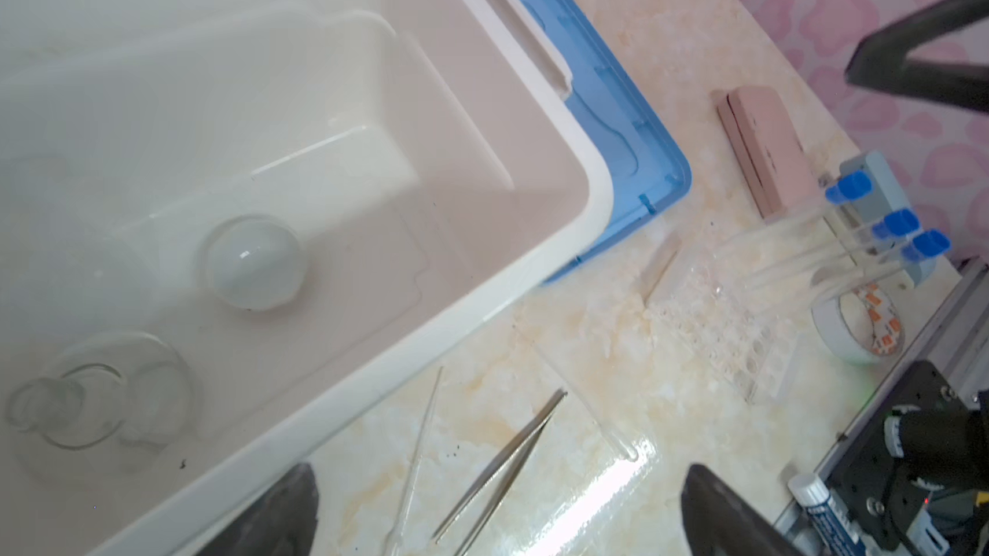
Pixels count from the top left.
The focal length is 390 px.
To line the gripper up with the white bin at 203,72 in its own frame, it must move 79 millimetres up.
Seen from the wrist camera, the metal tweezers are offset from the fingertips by 15 millimetres to the right.
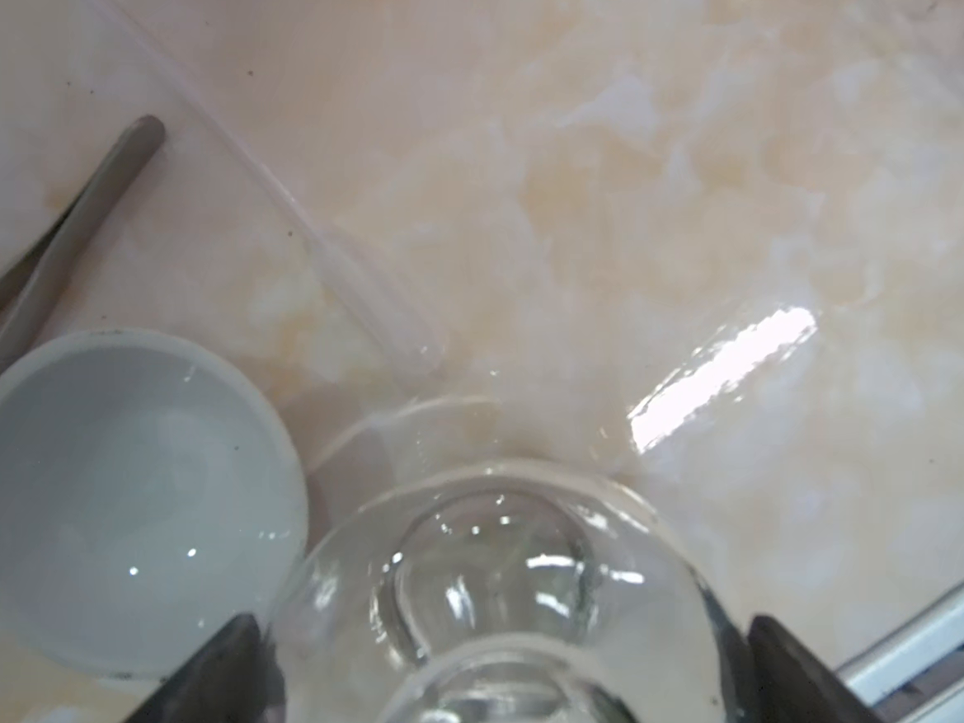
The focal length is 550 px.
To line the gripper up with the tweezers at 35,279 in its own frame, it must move 42 millimetres up.
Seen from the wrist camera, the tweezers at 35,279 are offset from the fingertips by 101 millimetres to the left.
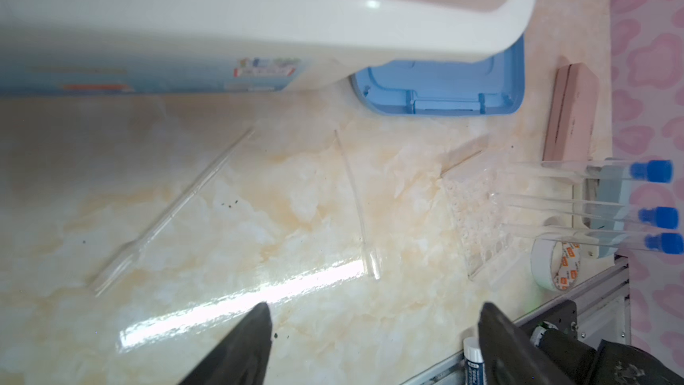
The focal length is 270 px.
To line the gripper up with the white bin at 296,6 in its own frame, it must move 90 millimetres up.
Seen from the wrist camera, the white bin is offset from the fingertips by 16 millimetres to the left.
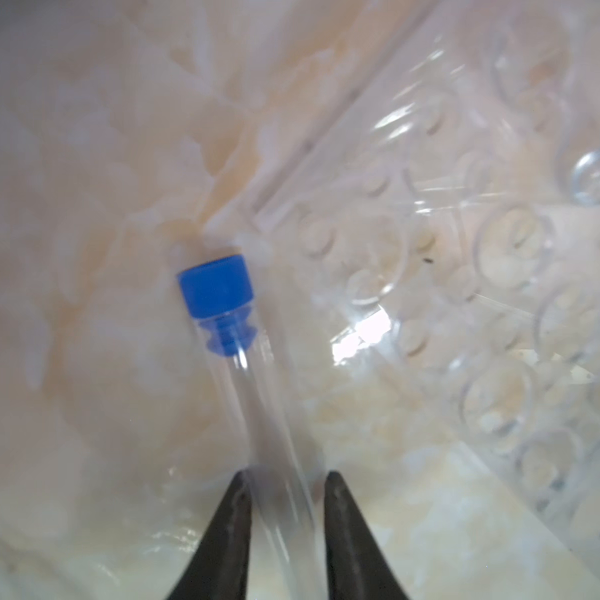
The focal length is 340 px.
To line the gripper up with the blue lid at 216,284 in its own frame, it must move 54 millimetres up.
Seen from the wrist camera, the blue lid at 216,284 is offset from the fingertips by 16 millimetres to the left.
